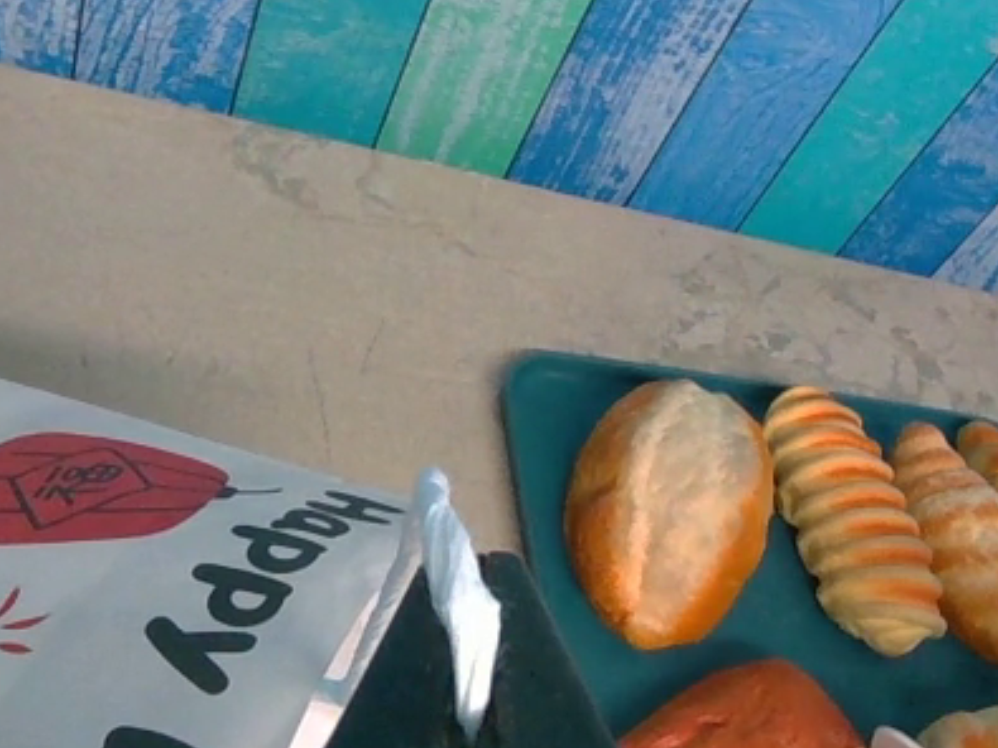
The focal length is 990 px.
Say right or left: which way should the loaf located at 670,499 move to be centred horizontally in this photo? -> Left
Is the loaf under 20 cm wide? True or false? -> True
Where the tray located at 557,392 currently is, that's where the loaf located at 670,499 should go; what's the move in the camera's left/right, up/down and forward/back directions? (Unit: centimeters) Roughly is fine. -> Left: 4 cm, up: 3 cm, forward: 10 cm
